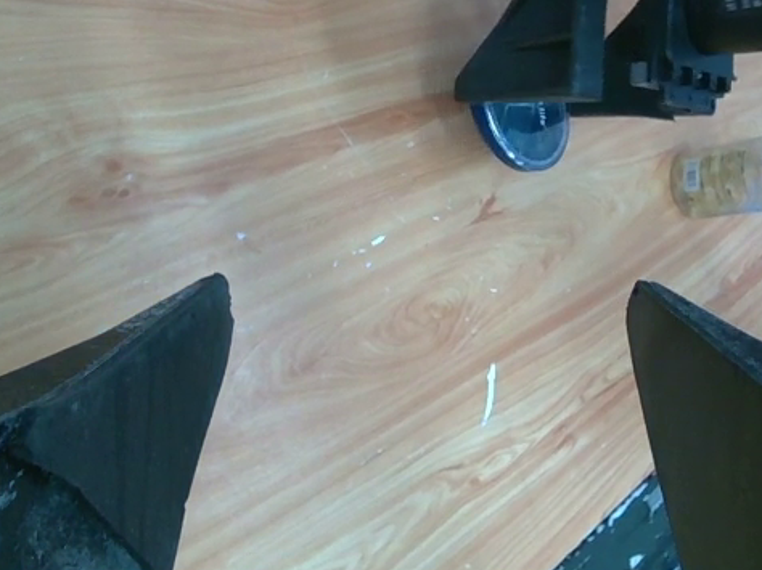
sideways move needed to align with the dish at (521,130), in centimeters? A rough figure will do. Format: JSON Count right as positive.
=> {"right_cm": 4}
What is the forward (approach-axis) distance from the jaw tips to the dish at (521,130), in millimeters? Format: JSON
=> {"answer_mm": 173}
